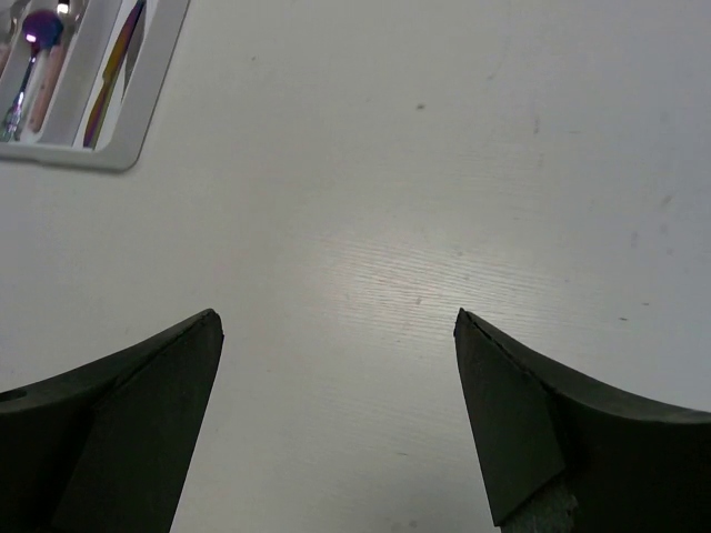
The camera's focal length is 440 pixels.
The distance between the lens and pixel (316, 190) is 434 mm.
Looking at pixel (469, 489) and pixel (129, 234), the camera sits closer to pixel (469, 489).
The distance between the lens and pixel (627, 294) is 349 mm.
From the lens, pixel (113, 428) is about 84 mm away.
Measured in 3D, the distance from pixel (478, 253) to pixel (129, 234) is 366 mm.
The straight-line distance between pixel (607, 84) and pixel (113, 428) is 463 mm.
